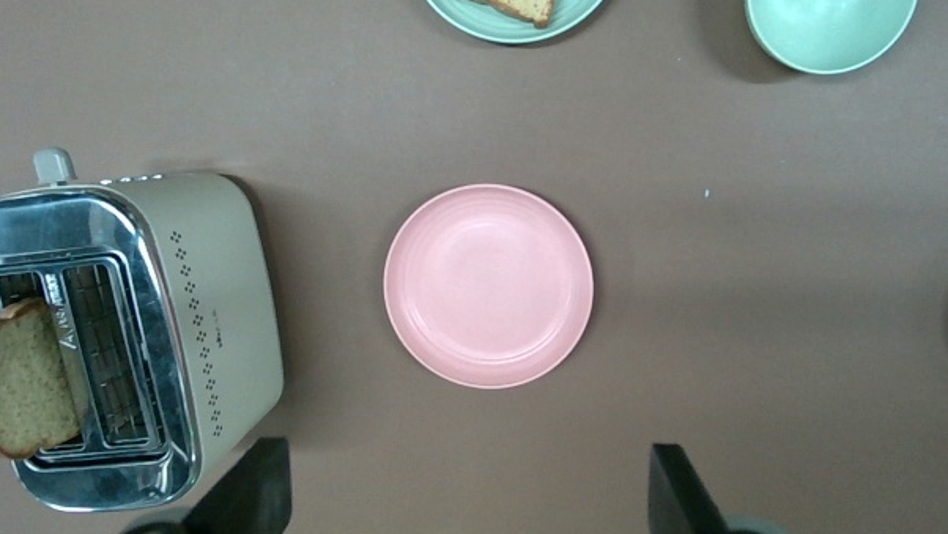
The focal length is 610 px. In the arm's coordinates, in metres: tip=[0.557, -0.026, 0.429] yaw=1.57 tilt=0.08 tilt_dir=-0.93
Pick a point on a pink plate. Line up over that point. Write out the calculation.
Pink plate: pixel (488, 270)
Where the gripper would land: (526, 250)
Gap right in the picture: about -0.036 m
Gap up in the picture: about -0.019 m
Picture right, in the arm's axes = (cos(yaw), sin(yaw)) = (cos(1.57), sin(1.57)) = (0.001, 1.000)
Picture up, in the arm's axes = (-sin(yaw), cos(yaw)) = (-1.000, 0.001)
Move = gap right * picture right + gap up * picture up = -0.036 * (0.001, 1.000) + (-0.019) * (-1.000, 0.001) = (0.019, -0.036) m
Target = tip + move = (0.557, -0.026) + (0.019, -0.036) = (0.576, -0.062) m
Distance to move = sqrt(0.019^2 + (-0.036)^2) = 0.041 m
Lined up before moving (within 0.02 m)? 0.041 >= 0.02, so no
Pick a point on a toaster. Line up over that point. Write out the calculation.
Toaster: pixel (148, 271)
Where the gripper would land: (526, 250)
Gap right in the picture: about -0.261 m
Gap up in the picture: about 0.014 m (measured in the arm's xy plane; from this camera angle, the point appears below the landing spot)
Picture right, in the arm's axes = (cos(yaw), sin(yaw)) = (cos(1.57), sin(1.57)) = (0.001, 1.000)
Picture up, in the arm's axes = (-sin(yaw), cos(yaw)) = (-1.000, 0.001)
Move = gap right * picture right + gap up * picture up = -0.261 * (0.001, 1.000) + 0.014 * (-1.000, 0.001) = (-0.014, -0.261) m
Target = tip + move = (0.557, -0.026) + (-0.014, -0.261) = (0.543, -0.287) m
Distance to move = sqrt((-0.014)^2 + (-0.261)^2) = 0.261 m
Lined up before moving (within 0.02 m)? 0.261 >= 0.02, so no
